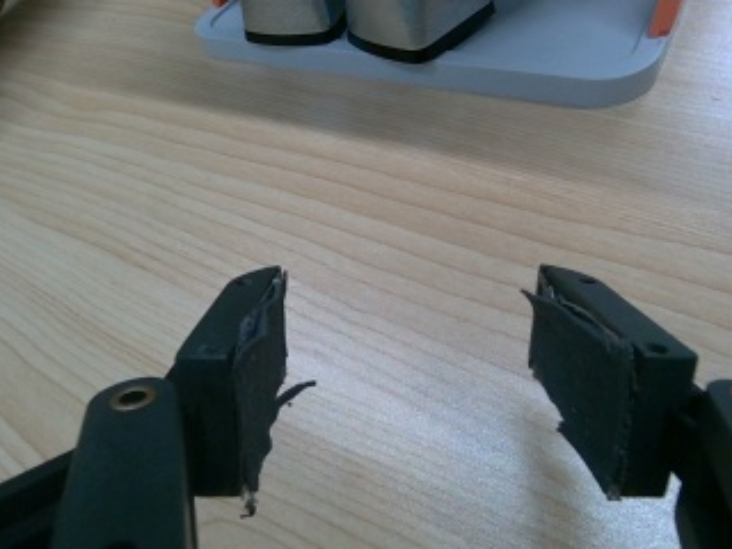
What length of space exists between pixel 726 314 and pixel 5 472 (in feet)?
0.699

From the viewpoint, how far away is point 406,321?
15.2 cm

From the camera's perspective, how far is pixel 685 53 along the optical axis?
0.638ft

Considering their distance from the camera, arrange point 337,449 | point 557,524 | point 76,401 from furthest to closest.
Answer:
1. point 76,401
2. point 337,449
3. point 557,524

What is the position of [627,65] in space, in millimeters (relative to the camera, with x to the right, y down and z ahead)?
(96, -77, 181)

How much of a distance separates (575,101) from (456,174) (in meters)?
0.055

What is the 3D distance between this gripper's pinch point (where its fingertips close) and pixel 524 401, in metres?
0.046

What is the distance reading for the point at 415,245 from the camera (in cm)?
16.8

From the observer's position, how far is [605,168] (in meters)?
0.169

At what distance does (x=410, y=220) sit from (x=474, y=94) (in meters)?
0.072

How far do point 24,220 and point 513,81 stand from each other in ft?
0.735

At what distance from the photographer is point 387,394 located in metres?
0.139

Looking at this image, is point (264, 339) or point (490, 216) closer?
point (264, 339)

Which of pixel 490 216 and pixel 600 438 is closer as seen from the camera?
pixel 600 438

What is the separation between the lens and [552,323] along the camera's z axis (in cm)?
9.0

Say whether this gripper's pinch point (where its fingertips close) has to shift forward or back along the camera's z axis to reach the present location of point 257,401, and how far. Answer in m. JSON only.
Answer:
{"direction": "back", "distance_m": 0.036}

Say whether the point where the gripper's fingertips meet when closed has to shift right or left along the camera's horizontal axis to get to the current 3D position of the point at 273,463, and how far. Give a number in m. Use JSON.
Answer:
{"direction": "left", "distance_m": 0.034}

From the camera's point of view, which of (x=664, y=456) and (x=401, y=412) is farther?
(x=401, y=412)

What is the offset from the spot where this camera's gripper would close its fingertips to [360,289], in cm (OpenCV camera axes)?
(-1.1, -0.1, 5.0)

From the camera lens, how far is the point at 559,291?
0.091 m

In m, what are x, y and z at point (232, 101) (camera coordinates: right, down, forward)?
(-0.067, -0.086, 0.247)

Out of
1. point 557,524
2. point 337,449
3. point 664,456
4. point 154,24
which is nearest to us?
point 664,456

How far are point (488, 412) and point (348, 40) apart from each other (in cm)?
18.2

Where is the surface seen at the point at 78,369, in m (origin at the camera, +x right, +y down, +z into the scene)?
(-0.098, 0.032, 0.169)

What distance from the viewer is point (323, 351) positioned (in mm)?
152

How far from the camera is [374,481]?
0.415 feet

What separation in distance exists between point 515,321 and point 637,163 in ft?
0.245
